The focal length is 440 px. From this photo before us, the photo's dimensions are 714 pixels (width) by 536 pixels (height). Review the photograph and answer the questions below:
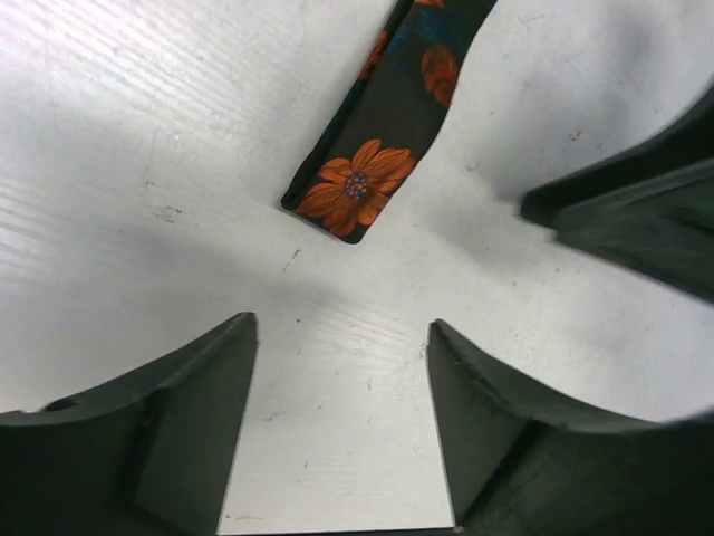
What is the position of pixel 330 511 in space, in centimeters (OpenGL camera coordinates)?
(-1.3, -13.4, -24.4)

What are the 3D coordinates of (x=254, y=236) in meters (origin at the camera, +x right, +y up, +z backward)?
(-0.039, 0.015, -0.173)

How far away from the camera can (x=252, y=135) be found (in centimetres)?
16.1

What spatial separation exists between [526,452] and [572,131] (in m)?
0.23

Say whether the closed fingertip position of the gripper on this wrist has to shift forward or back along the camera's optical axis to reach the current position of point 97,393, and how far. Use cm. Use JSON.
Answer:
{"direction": "back", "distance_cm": 7.0}

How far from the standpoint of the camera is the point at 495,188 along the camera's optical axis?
230 mm

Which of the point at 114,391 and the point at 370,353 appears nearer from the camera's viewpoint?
the point at 114,391

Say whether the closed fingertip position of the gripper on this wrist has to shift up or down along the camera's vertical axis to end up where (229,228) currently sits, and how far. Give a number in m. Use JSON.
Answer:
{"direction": "up", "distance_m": 0.034}

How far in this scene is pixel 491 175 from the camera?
8.89 inches

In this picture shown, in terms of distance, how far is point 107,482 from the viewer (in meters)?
0.06

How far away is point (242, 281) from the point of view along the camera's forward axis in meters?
0.18

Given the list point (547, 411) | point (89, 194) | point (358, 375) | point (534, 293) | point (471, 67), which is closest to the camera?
point (547, 411)

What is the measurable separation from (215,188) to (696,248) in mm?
169

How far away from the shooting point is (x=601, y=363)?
34.7 centimetres

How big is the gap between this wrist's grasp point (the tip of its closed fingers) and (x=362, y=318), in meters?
0.06

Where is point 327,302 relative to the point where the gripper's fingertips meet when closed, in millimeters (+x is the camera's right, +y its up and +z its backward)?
(-7, 4, -51)

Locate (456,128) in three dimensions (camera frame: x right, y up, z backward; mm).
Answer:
(48, 68, -206)

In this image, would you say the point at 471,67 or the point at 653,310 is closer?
the point at 471,67

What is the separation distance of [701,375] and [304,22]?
0.53 metres

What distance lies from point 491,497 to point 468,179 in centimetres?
16.9

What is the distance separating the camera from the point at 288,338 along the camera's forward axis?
0.20 m

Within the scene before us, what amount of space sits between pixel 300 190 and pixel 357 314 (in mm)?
70

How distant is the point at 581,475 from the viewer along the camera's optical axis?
51mm

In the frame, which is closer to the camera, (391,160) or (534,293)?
(391,160)

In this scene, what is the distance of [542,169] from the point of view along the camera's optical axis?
9.57 inches

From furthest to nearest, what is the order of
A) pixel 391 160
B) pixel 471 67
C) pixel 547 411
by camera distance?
1. pixel 471 67
2. pixel 391 160
3. pixel 547 411

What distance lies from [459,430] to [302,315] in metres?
0.11
